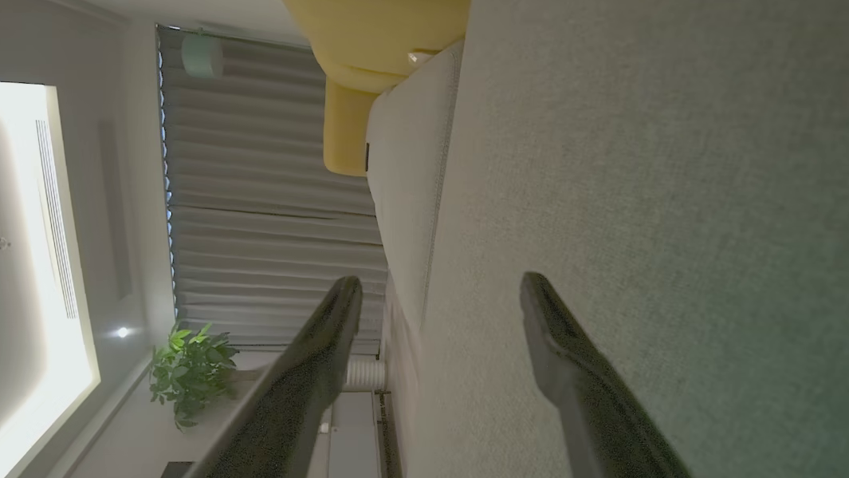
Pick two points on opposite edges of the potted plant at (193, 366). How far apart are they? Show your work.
Actual size ≈ 69.5 cm
Edge pixels: (190, 330), (198, 414)
Apparent size = √((198 − 190)² + (414 − 330)²) = 84 px
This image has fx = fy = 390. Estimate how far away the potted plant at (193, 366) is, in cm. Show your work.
Distance = focal length × actual size ÷ apparent size = 390 × 69.5 ÷ 84 = 322.7 cm
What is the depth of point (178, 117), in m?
3.317
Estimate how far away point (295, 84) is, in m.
3.386
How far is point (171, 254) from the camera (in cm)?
363.2
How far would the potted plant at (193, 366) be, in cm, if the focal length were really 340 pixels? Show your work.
Distance = focal length × actual size ÷ apparent size = 340 × 69.5 ÷ 84 = 281.3 cm
